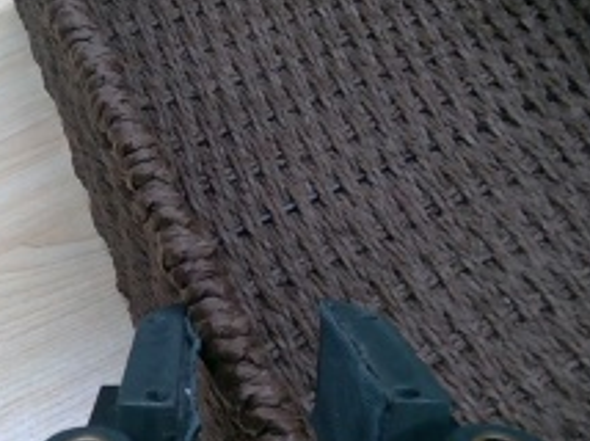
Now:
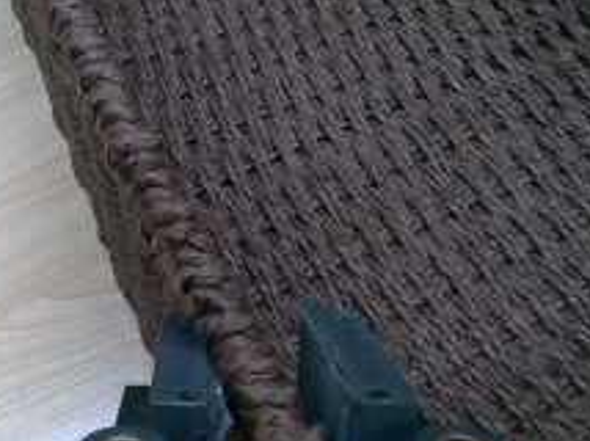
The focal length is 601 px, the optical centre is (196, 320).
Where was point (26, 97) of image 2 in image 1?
[10, 70]
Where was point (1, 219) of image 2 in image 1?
out of view
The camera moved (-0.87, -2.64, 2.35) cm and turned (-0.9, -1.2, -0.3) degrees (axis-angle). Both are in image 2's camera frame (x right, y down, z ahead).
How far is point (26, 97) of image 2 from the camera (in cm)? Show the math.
Match in image 1: (10, 70)
Lens distortion: small
Without the rotation = (10, 70) rotated by (0.9, 1.2, 0.3) degrees = (24, 60)
Disparity in y = 60 - 97 = -37 px
Pixels from centre = 60 - 320 = -260 px
Depth = (focal length × move down - pixels from centre × move ahead) / disparity = (601 × (-2.64) - (-260) × 2.35) / (-37) = (-1586.64 - (-611)) / (-37) = -975.64 / (-37) = 26.4 cm
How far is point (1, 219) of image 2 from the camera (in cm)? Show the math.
Match in image 1: out of view, so can't triangulate
Depth ≈ 24.0 cm
